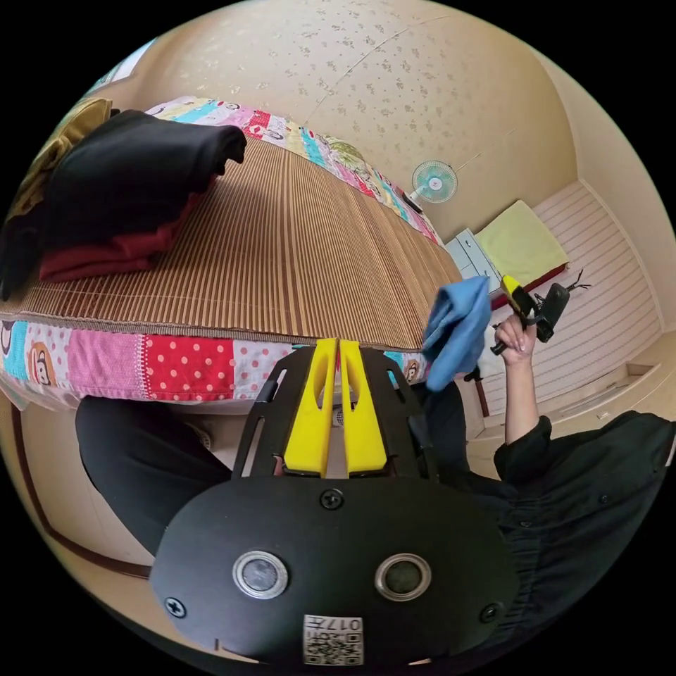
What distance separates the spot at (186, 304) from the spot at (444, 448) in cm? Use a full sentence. The distance of the spot at (186, 304) from the spot at (444, 448) is about 74 cm.
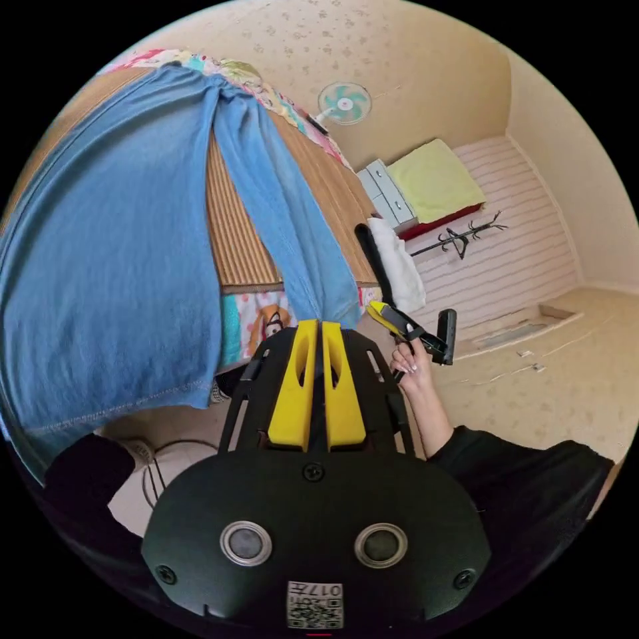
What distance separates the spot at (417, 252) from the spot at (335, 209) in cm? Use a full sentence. The distance of the spot at (417, 252) from the spot at (335, 209) is about 207 cm.
